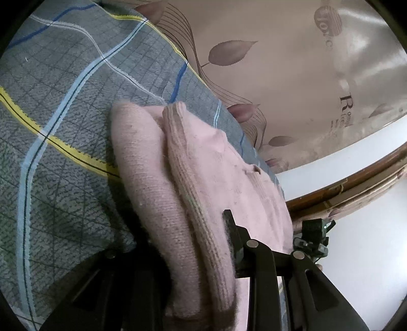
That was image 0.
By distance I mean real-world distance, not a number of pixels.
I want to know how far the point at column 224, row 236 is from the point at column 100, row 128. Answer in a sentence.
That's roughly 0.110 meters.

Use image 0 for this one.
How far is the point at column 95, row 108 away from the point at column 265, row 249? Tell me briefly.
Estimated: 0.151 meters.

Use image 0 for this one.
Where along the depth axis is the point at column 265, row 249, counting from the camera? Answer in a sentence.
The point at column 265, row 249 sits about 0.077 meters away.

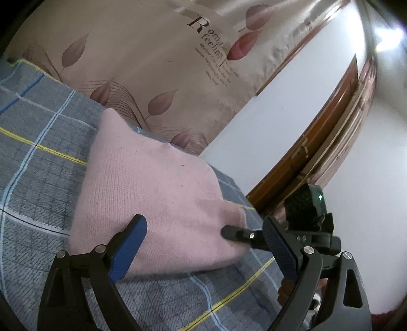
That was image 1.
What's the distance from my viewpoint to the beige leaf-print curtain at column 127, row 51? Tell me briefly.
Approximately 0.248 meters.

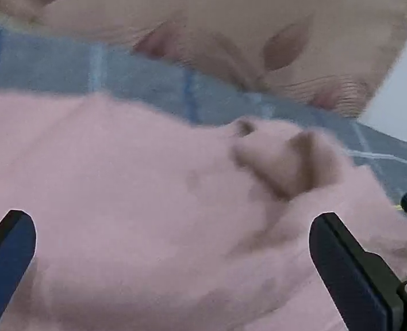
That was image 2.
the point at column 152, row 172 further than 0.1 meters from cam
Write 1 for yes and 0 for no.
1

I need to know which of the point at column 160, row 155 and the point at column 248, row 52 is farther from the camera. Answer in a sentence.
The more distant is the point at column 248, row 52.

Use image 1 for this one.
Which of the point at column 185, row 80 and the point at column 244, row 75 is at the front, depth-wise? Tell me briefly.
The point at column 185, row 80, it seems.

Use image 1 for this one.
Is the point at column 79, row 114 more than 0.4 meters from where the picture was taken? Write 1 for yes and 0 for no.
0

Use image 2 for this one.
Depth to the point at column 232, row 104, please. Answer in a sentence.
That's 0.385 meters.

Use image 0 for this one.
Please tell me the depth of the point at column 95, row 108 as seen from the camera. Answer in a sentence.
The depth is 0.092 meters.

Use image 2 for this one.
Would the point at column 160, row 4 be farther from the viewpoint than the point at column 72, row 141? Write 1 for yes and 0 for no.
1

